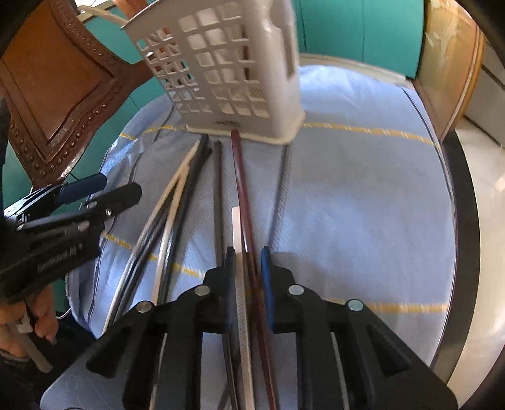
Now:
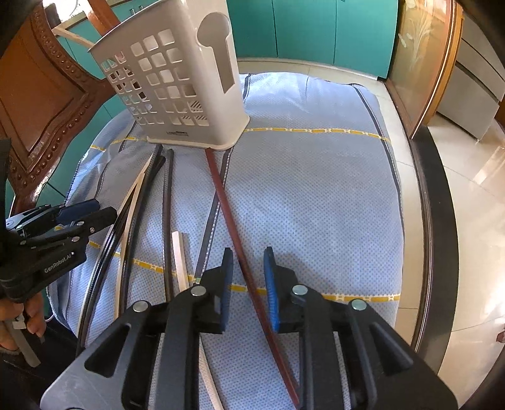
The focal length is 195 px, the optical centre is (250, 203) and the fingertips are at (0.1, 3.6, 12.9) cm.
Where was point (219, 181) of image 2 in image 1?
[280, 179]
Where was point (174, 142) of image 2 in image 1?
[221, 133]
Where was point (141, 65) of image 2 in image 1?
[191, 42]
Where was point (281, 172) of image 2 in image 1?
[347, 174]
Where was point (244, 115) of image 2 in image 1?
[300, 108]
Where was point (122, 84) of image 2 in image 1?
[163, 65]
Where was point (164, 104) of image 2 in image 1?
[216, 90]
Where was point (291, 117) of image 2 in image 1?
[348, 114]
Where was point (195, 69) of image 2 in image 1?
[260, 51]
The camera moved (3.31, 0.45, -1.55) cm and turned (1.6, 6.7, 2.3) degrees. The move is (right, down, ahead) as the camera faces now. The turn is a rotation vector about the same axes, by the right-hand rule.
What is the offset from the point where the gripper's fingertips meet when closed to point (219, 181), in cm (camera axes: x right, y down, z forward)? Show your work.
Same point in image 1: (280, 179)
Lens distortion: small
Without the rotation = (280, 179) rotated by (-1.6, -6.7, -2.3) degrees = (256, 184)
Parallax in x = 256 - 219 = 37 px
Pixels from centre = 256 - 250 = 6 px
Depth = (focal length * move right - pixels from centre * move ahead) / parallax = (195 * 3.31 - 6 * (-1.55)) / 37 = (645.45 - (-9.3)) / 37 = 654.75 / 37 = 17.7 cm
Right of the camera = (x - centre x) * depth / focal length = (219 - 250) * 17.7 / 195 = -2.8 cm
Down from the camera = (y - centre y) * depth / focal length = (181 - 203) * 17.7 / 195 = -2.0 cm
From the fingertips = (right, down, depth) - fingertips = (-2.8, -2.0, 17.7) - (0.1, 3.6, 12.9) = (-2.9, -5.6, 4.8) cm
Is that point where the fingertips would close? no
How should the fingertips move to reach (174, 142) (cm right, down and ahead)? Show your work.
Same point in image 1: (221, 133)
Lens distortion: too large to triangulate
Depth by eye: about 20.6 cm
Right of the camera: about -8.9 cm
Down from the camera: about -7.1 cm
From the fingertips = (right, down, depth) - fingertips = (-8.9, -7.1, 20.6) - (0.1, 3.6, 12.9) = (-9.0, -10.7, 7.7) cm
Is that point where the fingertips would close? no
